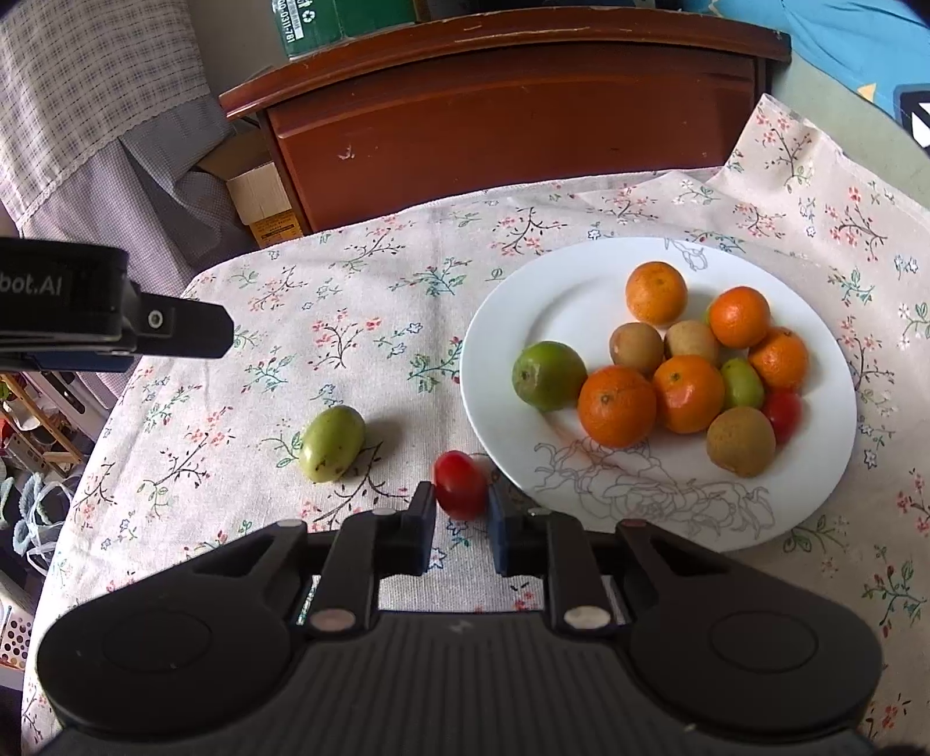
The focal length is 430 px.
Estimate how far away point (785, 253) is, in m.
0.240
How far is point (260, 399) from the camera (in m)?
0.242
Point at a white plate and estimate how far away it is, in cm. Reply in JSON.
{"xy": [567, 298], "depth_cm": 23.7}
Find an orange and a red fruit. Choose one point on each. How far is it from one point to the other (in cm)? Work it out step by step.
Orange: at (615, 400), depth ~ 15.5 cm
Red fruit: at (460, 481), depth ~ 14.2 cm
Offset in the image plane ~ 6.4 cm
Depth offset = 15.5 - 14.2 = 1.3 cm
Total distance = sqrt(offset in the image plane**2 + depth offset**2) = sqrt(6.4**2 + 1.3**2) = 6.5 cm
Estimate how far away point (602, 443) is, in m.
0.162
